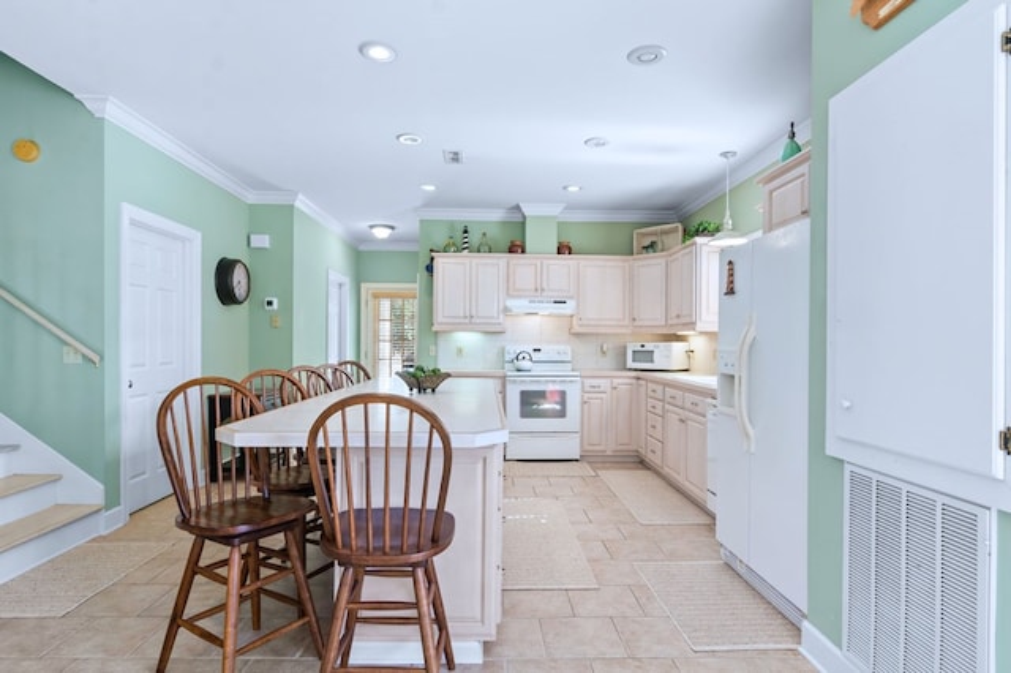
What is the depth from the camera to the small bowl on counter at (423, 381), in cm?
313.9
